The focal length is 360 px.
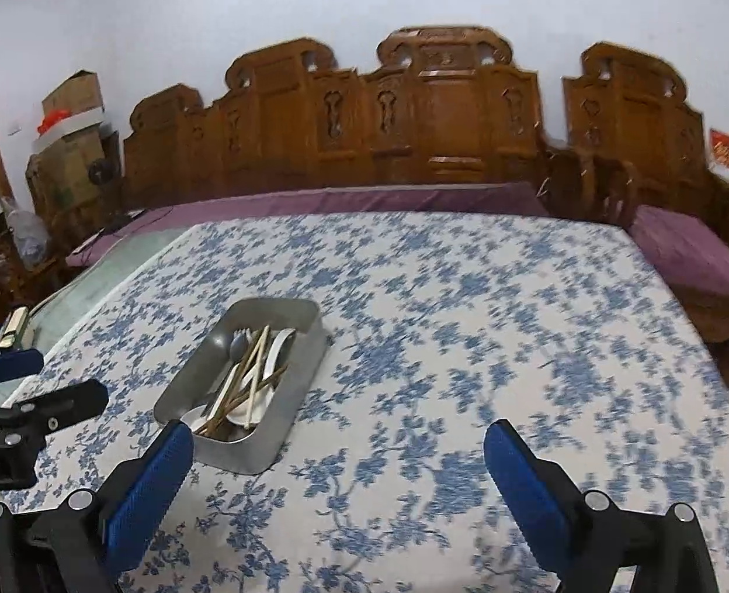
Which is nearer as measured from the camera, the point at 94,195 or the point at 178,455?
the point at 178,455

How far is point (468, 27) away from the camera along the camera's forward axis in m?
1.05

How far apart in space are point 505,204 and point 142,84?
6.318 ft

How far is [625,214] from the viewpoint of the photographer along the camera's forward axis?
0.69 meters

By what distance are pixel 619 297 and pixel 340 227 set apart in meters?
0.55

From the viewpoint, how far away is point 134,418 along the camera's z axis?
0.35 m

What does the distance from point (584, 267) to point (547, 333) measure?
212 mm

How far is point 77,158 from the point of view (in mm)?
1417

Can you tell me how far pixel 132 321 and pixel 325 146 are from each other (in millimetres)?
1101

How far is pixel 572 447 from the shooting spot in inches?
10.72

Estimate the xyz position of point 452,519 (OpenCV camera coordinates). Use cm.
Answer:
(7.3, 17.2, 23.8)

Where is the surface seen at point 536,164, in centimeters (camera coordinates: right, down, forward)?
(64.9, -50.1, 118.1)

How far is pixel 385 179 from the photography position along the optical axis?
1365 mm

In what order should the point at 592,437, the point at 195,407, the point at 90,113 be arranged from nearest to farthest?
the point at 592,437
the point at 195,407
the point at 90,113

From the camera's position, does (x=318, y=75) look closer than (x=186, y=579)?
No

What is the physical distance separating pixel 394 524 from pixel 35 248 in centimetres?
206.3

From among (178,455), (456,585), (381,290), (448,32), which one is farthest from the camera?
(448,32)

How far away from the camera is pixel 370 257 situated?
0.62 metres

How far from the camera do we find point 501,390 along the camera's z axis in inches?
13.52

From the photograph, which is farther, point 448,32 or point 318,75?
point 318,75

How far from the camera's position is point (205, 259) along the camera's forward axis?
2.300ft

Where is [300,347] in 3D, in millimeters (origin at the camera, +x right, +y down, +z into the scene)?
(-64, 51, 355)

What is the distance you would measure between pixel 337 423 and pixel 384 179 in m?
1.19
